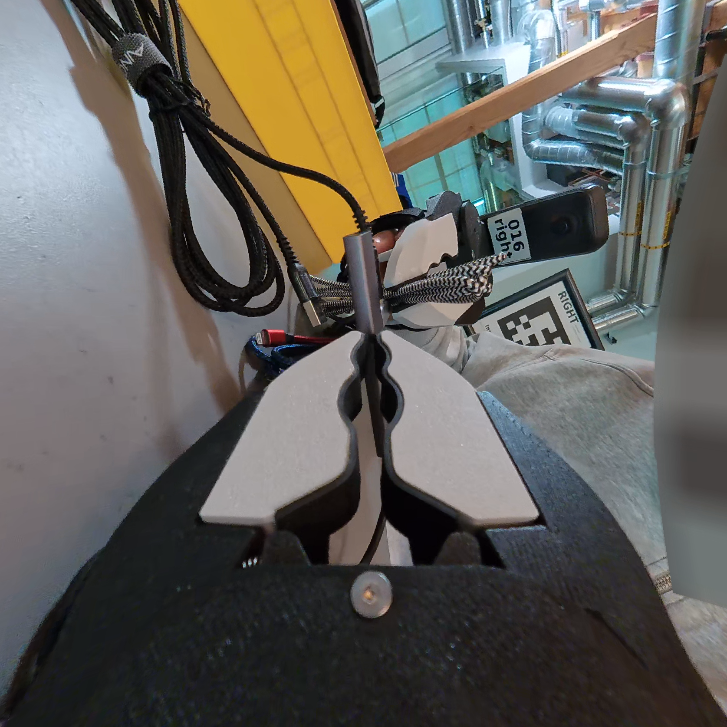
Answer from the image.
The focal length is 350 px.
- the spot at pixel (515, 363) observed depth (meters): 0.43
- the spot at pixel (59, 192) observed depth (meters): 0.10
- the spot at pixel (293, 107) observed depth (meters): 0.31
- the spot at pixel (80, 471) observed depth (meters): 0.08
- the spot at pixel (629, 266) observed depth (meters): 2.73
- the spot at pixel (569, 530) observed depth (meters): 0.06
